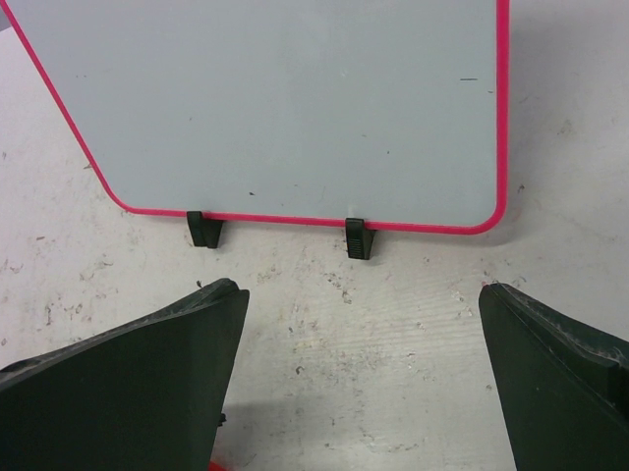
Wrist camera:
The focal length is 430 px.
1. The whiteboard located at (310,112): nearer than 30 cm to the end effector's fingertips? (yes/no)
yes
